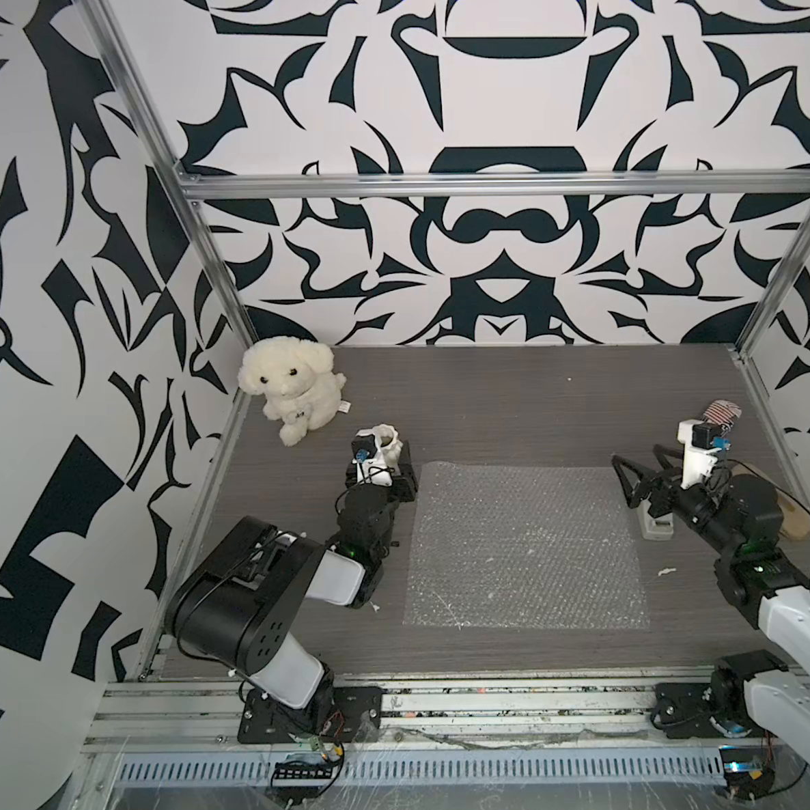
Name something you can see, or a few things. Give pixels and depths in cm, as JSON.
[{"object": "white plush dog toy", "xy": [297, 382], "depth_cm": 95.0}, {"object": "right green circuit board", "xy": [744, 768], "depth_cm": 71.5}, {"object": "aluminium base rail", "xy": [418, 733], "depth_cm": 74.5}]
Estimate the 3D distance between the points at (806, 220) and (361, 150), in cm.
85.5
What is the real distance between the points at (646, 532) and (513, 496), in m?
0.246
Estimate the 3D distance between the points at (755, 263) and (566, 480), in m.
0.616
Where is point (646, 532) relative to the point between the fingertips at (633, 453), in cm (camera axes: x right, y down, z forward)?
5.8, 15.2, 11.7
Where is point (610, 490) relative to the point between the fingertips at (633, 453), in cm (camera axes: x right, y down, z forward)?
1.0, 8.9, 18.1
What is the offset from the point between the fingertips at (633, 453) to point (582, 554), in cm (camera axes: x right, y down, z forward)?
-5.9, 18.8, 10.2
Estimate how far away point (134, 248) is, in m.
0.851
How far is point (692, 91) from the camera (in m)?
0.842
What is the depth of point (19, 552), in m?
0.632
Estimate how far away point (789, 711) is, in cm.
58.2
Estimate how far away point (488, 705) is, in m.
0.770
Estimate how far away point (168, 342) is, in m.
0.956
